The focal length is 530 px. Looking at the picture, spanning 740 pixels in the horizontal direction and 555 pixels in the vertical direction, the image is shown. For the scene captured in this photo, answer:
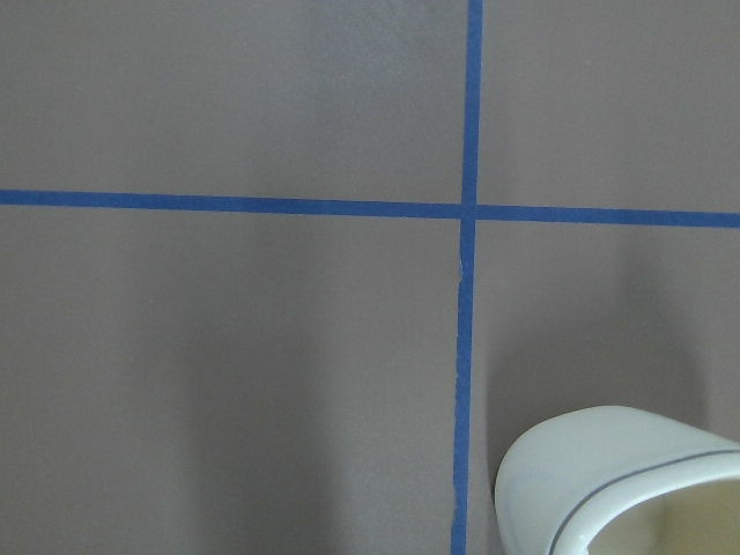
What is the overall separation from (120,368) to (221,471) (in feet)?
0.31

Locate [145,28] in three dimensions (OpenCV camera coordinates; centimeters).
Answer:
(-15.1, -16.6, 35.7)

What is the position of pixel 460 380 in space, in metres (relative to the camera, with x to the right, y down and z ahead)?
(0.059, 0.070, 0.355)

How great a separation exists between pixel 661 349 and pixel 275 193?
0.28 metres

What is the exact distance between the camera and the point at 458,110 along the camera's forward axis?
0.36m

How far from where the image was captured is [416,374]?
1.163 feet

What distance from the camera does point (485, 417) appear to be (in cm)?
35.4

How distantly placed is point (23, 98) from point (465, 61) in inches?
11.67

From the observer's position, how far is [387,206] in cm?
35.6

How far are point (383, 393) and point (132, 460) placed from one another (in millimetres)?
171

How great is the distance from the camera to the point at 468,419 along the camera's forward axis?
1.162 ft

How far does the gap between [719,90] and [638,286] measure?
0.14m

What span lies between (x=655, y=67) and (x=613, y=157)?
6.8cm

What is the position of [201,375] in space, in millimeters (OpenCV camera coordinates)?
(-112, 66, 354)

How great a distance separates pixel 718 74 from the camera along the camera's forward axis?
14.13 inches

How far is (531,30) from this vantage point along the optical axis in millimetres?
359

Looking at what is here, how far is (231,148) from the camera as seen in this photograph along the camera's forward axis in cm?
35.6

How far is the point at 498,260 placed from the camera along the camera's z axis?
0.36 meters
